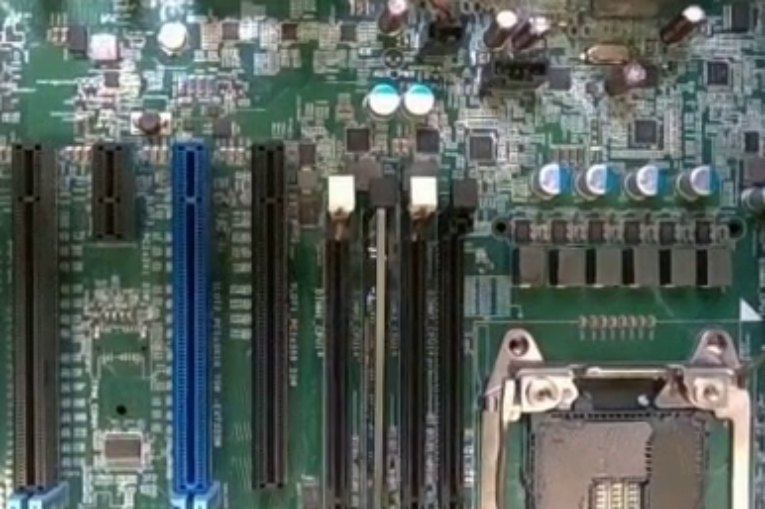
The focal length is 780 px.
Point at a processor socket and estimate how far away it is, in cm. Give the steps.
Position in the image: (621, 502)
Edges: (478, 493), (752, 493)
Size in the image = 752 − 478 = 274 px
True size ≈ 7.8 cm
Distance from the camera = focal length × true size ÷ size in the image = 780 × 7.8 ÷ 274 = 22.2 cm
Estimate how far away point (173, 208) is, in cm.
20.2
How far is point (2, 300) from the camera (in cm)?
20.7
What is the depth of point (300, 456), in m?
0.211
